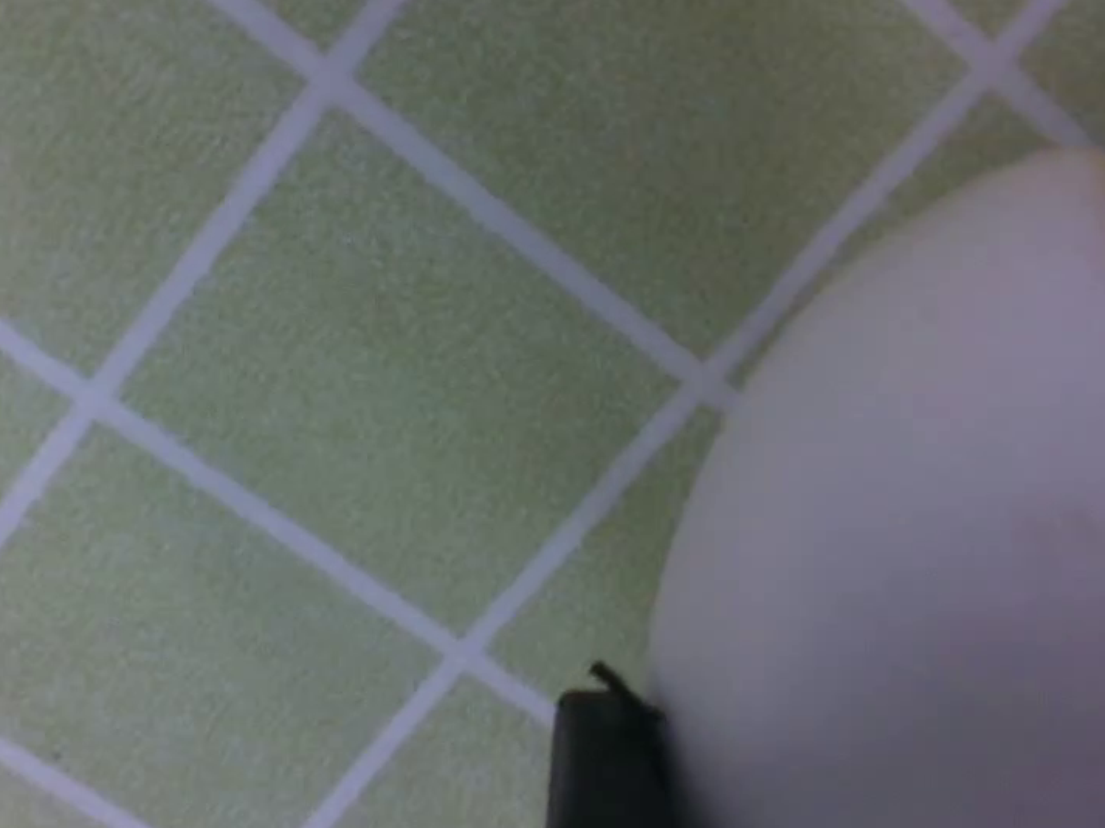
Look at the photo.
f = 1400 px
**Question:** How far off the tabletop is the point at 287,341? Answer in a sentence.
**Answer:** Its height is 0.0 cm.

